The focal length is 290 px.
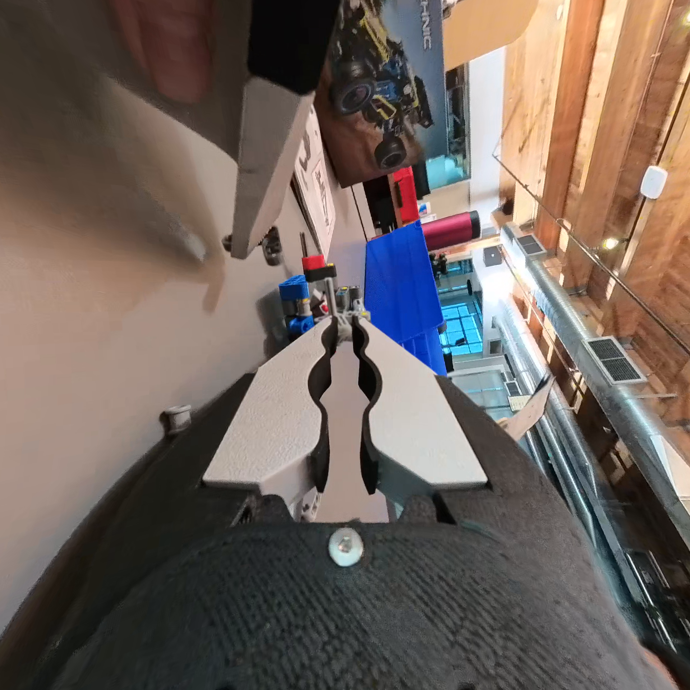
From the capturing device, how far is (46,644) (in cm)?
5.8

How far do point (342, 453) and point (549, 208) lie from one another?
250.59 inches

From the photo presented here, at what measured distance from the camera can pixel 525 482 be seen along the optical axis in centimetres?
6.4

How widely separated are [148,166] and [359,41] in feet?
0.996

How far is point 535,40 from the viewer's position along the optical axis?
4.342 m

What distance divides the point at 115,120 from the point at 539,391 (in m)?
1.224

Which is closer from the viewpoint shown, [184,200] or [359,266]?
[184,200]

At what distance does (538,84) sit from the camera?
465.9cm

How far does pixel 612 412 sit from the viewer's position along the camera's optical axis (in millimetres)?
3193

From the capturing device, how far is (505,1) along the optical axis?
0.360 m

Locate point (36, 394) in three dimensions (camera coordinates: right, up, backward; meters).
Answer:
(-0.067, -0.011, -0.062)

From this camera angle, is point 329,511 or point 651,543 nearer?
point 329,511

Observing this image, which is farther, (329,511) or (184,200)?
(329,511)

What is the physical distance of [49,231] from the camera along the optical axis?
0.229 feet

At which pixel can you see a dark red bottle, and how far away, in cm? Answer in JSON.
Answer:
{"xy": [453, 226], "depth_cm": 58.5}

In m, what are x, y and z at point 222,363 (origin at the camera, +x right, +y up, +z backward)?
(-0.051, -0.008, -0.119)

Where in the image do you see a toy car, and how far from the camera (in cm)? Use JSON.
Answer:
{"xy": [381, 93], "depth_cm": 31.0}

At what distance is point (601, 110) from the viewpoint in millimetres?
3320

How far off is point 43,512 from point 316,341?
81mm
